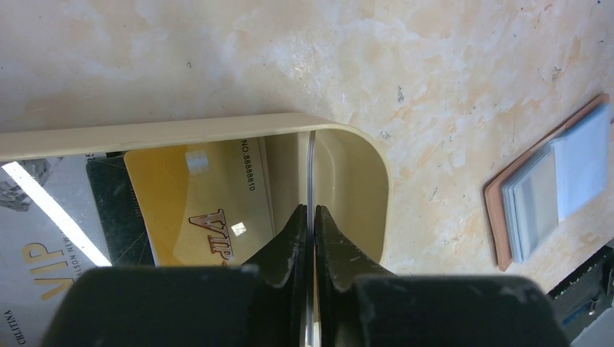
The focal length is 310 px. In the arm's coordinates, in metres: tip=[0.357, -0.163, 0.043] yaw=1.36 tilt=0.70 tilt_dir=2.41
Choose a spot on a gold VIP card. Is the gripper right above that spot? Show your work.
Gold VIP card: pixel (199, 186)
Going straight down, the gripper lands at: (290, 193)
Offset right in the picture ≈ -0.049 m
Offset up in the picture ≈ 0.013 m
Picture right, in the arm's axes = (cos(yaw), sin(yaw)) = (cos(1.36), sin(1.36)) = (0.209, 0.978)
Picture up, in the arm's axes = (-sin(yaw), cos(yaw)) = (-0.978, 0.209)
Move = offset right · picture right + offset up · picture up = -0.049 · (0.209, 0.978) + 0.013 · (-0.978, 0.209) = (-0.023, -0.045) m
Goal = tip + move = (0.357, -0.163) + (-0.023, -0.045) = (0.334, -0.208) m
Distance to move = √((-0.023)² + (-0.045)²) = 0.051 m
Lined up (within 0.02 m)? 0.051 ≥ 0.02, so no
